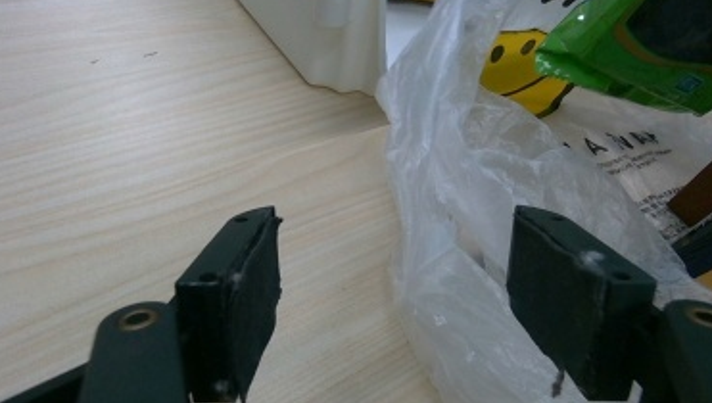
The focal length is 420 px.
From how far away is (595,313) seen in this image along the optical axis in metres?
0.069

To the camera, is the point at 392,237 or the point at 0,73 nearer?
the point at 392,237

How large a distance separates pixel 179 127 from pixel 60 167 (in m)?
0.061

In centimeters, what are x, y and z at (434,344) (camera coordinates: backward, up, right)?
(-16.4, -5.7, 3.1)

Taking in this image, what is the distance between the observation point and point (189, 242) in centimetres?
19.0

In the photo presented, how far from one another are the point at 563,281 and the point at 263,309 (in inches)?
2.31

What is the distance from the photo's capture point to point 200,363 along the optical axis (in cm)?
6.9

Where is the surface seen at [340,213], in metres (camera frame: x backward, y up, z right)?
(-0.215, -0.006, -0.008)

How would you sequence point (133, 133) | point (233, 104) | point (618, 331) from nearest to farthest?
1. point (618, 331)
2. point (133, 133)
3. point (233, 104)

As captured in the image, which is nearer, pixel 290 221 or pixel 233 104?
pixel 290 221

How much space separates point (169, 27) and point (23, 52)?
9.0 cm

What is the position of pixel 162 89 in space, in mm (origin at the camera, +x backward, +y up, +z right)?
(-258, 69, -119)

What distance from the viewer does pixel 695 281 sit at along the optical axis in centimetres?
13.7

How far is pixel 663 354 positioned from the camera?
61mm

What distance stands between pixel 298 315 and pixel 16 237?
0.126m

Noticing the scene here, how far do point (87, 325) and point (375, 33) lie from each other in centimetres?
19.7

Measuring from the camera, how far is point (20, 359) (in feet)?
0.488

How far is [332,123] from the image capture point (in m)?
0.261

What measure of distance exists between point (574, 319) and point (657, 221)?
0.704 feet

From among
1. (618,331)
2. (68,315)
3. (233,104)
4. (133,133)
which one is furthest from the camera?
(233,104)

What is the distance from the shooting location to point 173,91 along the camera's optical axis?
25.9 cm

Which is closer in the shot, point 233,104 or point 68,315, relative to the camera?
point 68,315

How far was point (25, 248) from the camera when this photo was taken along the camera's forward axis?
6.95 inches
